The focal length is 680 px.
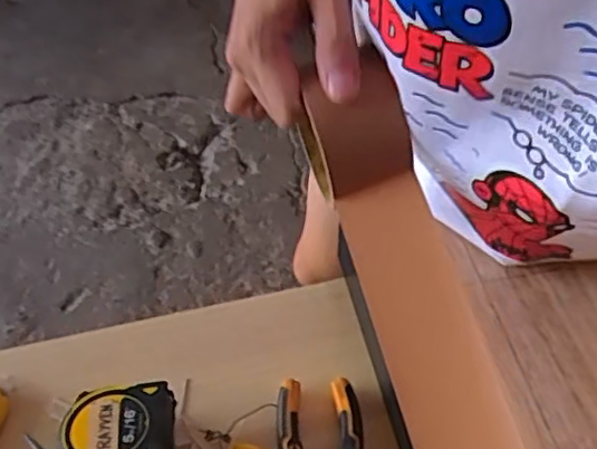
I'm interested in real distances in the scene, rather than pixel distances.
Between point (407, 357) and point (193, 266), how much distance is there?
1205mm

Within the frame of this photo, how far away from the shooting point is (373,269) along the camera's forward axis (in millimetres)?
381

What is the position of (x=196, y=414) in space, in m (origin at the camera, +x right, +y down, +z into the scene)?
(-0.068, 0.127, 0.438)

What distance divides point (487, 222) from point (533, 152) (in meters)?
0.086

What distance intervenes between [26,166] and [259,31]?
4.870 feet

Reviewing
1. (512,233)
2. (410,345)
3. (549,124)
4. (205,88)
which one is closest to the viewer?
(549,124)

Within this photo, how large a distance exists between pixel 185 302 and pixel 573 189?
1170mm

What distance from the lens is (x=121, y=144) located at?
70.42 inches

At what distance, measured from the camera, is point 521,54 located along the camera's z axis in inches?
11.49

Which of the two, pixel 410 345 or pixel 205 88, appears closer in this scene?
pixel 410 345

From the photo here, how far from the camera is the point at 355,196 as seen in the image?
39.8 centimetres

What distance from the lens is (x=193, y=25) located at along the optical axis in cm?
194.3

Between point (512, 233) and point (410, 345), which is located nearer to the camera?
point (410, 345)

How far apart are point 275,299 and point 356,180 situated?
14.2 cm

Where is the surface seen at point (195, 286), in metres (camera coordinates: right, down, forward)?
(-0.224, 0.136, 1.463)

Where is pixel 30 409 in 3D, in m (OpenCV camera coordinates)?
(-0.180, 0.124, 0.435)

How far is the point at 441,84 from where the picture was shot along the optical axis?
333mm

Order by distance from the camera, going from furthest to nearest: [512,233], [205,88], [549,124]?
1. [205,88]
2. [512,233]
3. [549,124]

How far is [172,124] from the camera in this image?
6.021ft

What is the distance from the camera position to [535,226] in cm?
37.1

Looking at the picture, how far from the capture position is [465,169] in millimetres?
375

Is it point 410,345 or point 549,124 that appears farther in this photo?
point 410,345
